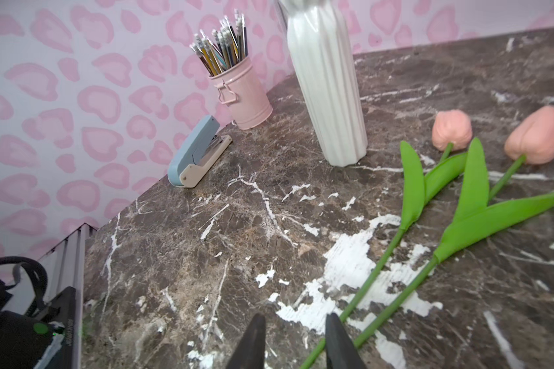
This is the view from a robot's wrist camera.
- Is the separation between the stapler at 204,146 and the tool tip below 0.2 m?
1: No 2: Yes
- 1
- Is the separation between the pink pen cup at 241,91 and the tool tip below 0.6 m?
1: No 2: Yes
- 2
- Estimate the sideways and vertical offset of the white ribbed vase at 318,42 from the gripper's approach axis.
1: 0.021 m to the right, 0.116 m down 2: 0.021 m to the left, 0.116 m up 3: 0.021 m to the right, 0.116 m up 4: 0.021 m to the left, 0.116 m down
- 3
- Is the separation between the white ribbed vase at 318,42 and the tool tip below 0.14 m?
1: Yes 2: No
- 2
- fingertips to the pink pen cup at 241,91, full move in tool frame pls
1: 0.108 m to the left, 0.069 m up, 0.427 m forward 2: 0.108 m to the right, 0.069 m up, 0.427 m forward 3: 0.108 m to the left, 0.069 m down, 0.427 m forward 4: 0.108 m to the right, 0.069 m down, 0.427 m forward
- 1
